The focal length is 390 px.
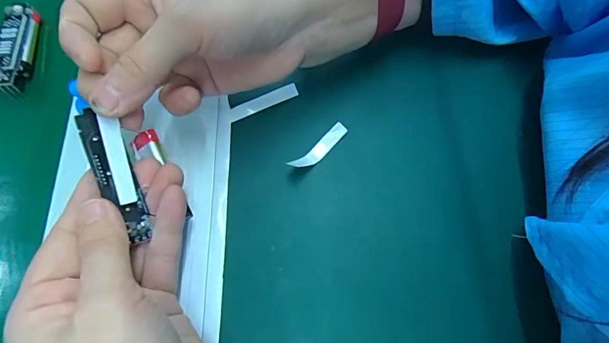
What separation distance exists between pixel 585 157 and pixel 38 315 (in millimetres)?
243

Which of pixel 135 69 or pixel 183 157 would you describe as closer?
pixel 135 69

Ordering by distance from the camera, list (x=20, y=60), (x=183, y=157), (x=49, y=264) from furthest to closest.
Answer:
(x=20, y=60), (x=183, y=157), (x=49, y=264)

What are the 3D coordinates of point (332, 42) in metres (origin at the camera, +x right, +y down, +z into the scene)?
(0.015, -0.070, 0.210)

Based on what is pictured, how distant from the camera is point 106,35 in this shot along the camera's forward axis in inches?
7.65

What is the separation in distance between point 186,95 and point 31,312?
108 millimetres

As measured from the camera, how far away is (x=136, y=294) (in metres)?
0.14

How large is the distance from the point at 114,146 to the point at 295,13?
0.10 metres

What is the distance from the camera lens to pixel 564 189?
190 mm

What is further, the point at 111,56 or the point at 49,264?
the point at 111,56

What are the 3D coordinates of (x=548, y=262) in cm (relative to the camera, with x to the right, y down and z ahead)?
(11.0, 4.1, 17.6)

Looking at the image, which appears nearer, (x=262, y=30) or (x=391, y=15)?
(x=262, y=30)

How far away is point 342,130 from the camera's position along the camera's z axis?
23.4 centimetres

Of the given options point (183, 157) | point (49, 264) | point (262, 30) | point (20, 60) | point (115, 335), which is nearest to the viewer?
point (115, 335)

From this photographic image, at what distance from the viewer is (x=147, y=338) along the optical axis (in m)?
0.13

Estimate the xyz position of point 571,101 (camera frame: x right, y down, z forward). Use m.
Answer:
(0.135, -0.035, 0.197)

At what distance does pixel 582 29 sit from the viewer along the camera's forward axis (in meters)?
0.22

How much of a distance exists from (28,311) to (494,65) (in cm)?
28.9

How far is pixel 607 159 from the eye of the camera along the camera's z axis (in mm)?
177

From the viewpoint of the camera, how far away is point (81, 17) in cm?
18.2

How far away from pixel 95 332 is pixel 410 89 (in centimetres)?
22.1

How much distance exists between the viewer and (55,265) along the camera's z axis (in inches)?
6.14
